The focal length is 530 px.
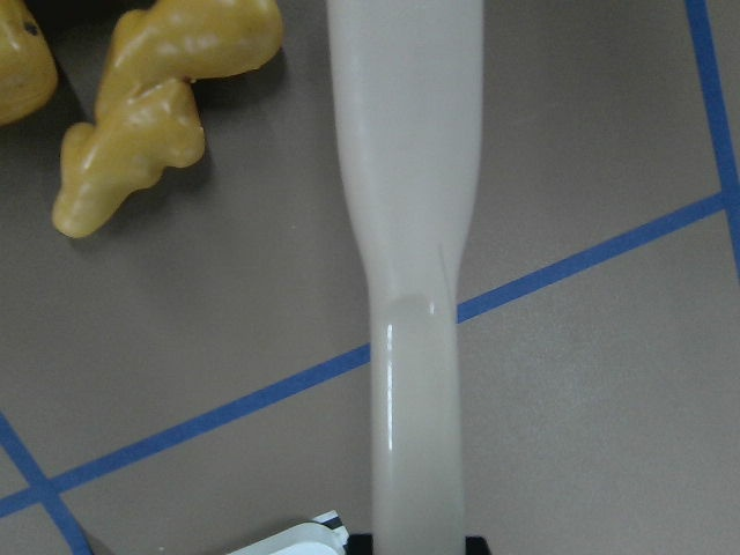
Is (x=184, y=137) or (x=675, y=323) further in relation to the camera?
(x=675, y=323)

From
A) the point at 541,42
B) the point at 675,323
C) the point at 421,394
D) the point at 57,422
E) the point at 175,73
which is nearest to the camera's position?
the point at 421,394

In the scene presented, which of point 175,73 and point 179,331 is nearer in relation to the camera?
point 175,73

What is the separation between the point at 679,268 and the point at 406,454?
23.2cm

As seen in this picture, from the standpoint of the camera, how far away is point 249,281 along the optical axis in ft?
0.862

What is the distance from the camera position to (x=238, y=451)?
285 mm

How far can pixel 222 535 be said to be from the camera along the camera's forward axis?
297mm

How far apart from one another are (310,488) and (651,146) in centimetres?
25.4

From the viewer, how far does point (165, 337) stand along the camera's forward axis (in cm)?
26.5

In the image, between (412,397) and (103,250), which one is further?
(103,250)

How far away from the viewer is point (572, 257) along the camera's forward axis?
0.278 m

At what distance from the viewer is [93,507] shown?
0.284 m

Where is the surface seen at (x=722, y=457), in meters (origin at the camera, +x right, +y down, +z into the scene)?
(0.213, 0.110, 0.323)

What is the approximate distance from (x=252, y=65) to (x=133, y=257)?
106mm

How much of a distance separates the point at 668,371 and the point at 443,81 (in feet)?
0.831

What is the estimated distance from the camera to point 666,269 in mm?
286

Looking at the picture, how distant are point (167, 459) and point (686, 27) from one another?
337mm

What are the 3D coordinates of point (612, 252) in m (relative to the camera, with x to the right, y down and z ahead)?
(0.126, -0.012, 0.280)

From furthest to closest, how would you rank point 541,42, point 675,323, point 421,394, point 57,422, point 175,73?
point 675,323 → point 57,422 → point 541,42 → point 175,73 → point 421,394

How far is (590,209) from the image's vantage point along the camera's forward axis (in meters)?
0.272

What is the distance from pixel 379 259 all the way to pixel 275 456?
0.650 ft

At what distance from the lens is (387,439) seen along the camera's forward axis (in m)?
0.124

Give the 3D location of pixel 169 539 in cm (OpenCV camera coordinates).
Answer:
(-11.1, 14.5, 29.4)
